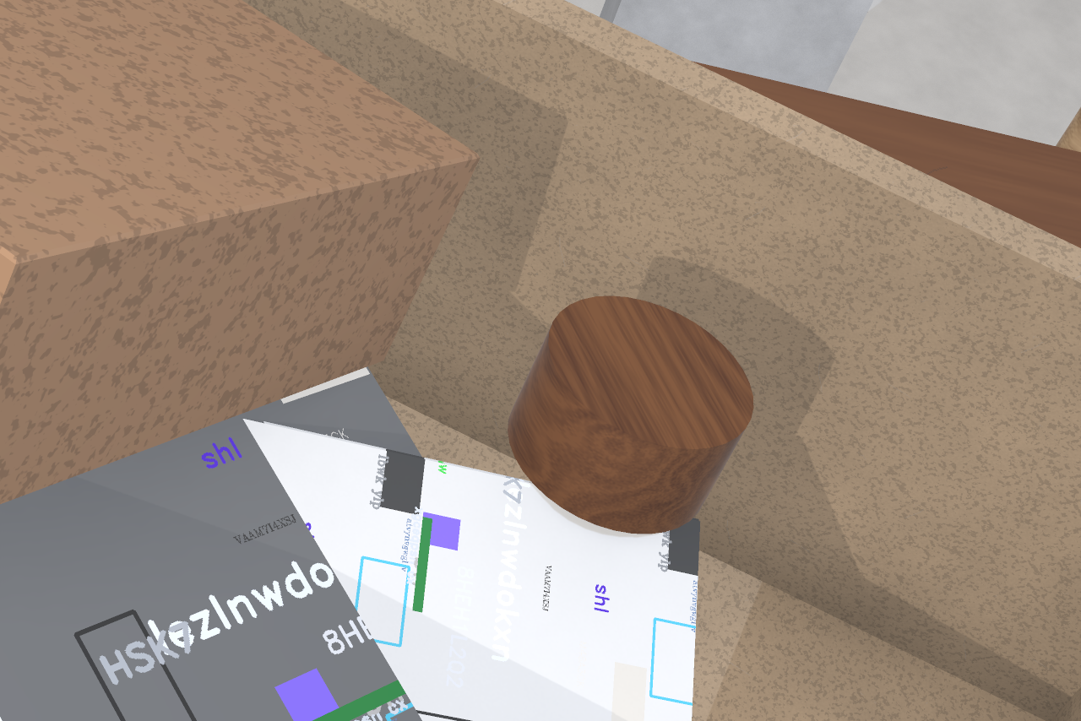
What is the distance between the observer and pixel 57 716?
438mm

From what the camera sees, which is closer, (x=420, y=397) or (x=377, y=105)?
(x=377, y=105)

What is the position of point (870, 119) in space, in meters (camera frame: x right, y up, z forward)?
(0.125, 0.091, 0.813)

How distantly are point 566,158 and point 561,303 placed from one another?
0.180ft

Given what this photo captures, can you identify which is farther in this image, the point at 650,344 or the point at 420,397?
the point at 420,397

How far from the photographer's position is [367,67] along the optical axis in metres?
0.577

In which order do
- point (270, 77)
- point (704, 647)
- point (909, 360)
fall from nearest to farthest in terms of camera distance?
point (270, 77)
point (909, 360)
point (704, 647)

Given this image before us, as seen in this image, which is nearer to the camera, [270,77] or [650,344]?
[270,77]

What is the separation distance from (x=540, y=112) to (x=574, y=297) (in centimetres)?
6.5

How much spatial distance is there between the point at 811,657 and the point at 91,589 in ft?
0.878

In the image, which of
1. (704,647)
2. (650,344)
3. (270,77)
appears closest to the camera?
(270,77)

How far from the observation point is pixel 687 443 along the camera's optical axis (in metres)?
0.503

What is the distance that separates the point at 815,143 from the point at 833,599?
174 millimetres

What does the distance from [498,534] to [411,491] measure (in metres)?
0.023

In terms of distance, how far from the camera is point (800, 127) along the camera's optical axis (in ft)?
1.788

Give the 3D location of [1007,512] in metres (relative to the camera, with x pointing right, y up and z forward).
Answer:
(0.131, -0.043, 0.603)

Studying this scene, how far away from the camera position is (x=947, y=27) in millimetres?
2002

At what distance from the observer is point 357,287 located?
1.613 ft

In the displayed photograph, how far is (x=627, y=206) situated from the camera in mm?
577

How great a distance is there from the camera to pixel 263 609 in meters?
0.476

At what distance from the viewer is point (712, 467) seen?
0.513 metres

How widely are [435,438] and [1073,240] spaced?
10.88 inches

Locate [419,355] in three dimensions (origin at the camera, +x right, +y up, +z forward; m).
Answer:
(-0.037, 0.002, 0.652)
